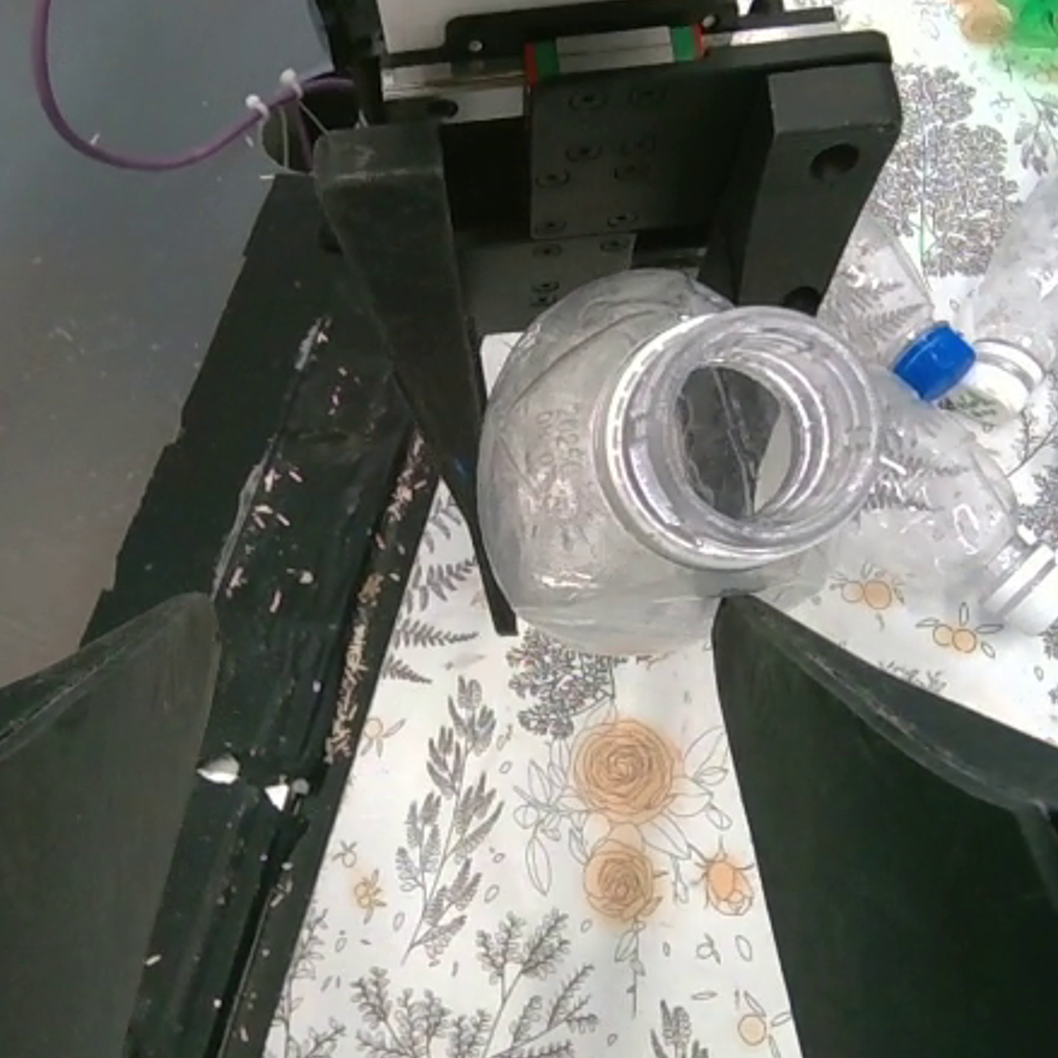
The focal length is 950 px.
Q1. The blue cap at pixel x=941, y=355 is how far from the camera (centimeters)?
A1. about 39.2 cm

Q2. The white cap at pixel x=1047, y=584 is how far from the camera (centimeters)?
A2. about 33.6 cm

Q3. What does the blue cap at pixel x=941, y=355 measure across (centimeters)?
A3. about 2.7 cm

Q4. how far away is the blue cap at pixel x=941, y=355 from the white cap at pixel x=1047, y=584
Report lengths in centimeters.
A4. about 10.7 cm

